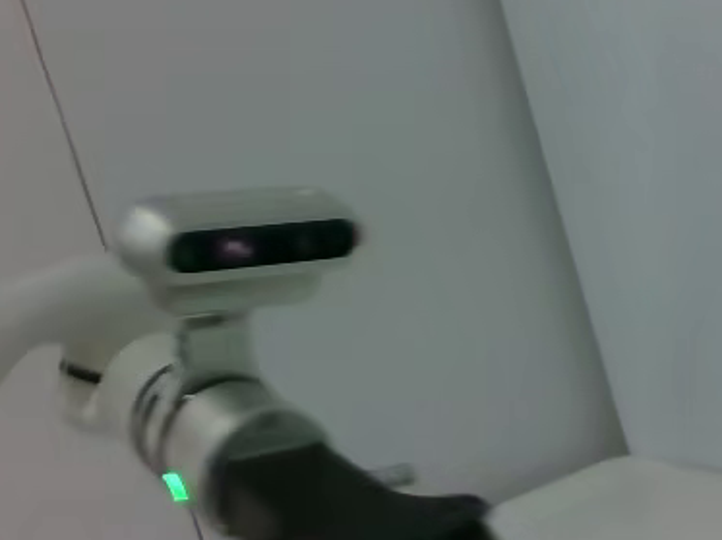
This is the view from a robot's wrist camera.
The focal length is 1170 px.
the depth at the point at column 581, row 177? Measure in inches.

38.8 inches.

How far does the camera sit from the point at column 273, row 159? Measure in inches.

37.5 inches.

Report the depth value at the point at column 376, row 177. Measure in inches.

38.7 inches.

